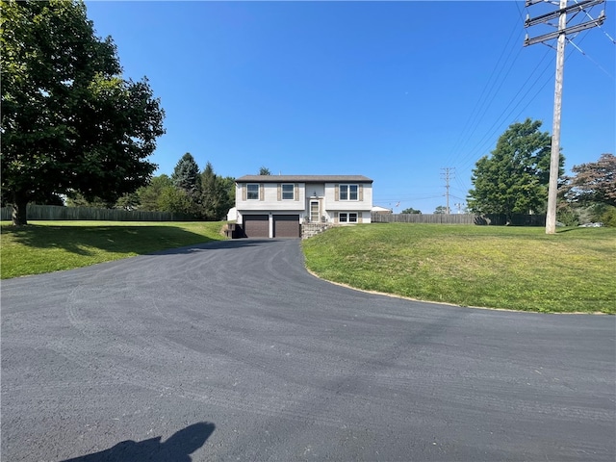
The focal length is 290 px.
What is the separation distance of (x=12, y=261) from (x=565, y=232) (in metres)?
26.0

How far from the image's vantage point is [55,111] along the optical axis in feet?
40.4

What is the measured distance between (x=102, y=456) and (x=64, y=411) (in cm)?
78

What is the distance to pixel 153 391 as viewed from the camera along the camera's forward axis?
269cm

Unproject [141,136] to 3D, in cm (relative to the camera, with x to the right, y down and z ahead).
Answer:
(-904, -516, 1578)

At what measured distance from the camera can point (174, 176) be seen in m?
51.4

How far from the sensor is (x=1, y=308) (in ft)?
16.8

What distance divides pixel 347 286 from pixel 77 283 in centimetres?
673

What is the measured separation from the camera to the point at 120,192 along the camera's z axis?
630 inches

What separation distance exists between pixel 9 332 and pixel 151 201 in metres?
54.7

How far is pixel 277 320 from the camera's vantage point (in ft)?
15.6

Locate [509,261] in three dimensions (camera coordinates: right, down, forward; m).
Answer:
(6.48, 0.97, 9.32)

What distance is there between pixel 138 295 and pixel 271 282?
9.94 ft

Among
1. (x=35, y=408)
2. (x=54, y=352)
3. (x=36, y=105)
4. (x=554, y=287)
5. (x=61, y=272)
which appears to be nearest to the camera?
(x=35, y=408)

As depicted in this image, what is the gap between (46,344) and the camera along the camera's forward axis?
367cm

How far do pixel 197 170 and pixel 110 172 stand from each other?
1538 inches

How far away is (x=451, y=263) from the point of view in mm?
9234

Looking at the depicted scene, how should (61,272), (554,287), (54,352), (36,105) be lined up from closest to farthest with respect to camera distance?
(54,352) < (554,287) < (61,272) < (36,105)

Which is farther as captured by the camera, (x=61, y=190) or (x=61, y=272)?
(x=61, y=190)

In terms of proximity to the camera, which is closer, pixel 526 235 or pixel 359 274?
pixel 359 274

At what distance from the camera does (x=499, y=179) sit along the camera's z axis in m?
36.9

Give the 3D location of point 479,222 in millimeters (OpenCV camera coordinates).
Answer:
(23743, -1131, 40062)

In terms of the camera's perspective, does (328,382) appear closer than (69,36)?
Yes
